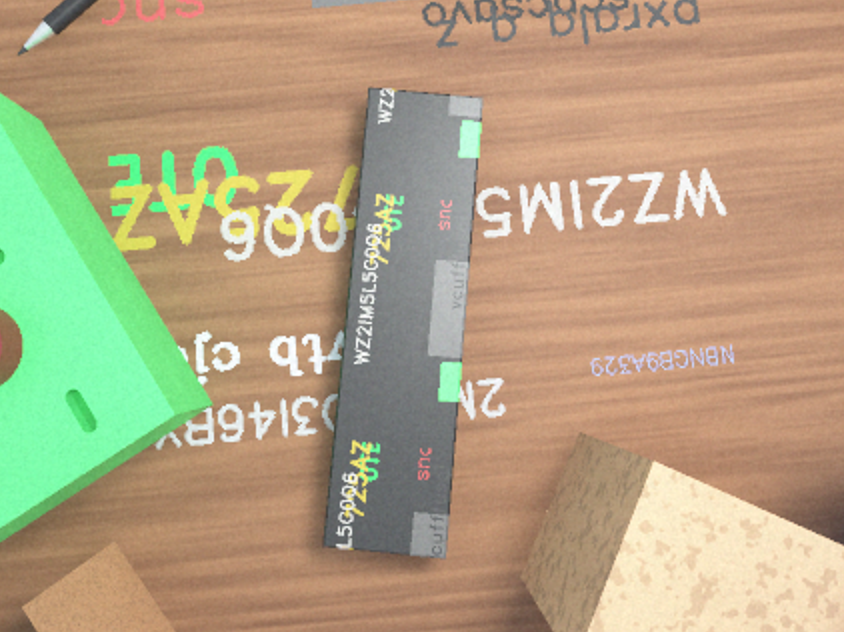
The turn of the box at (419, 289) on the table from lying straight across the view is 85°.
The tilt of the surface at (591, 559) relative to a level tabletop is 90°.
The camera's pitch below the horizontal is 87°.
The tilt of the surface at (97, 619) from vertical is 17°.
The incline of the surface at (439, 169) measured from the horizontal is 0°.
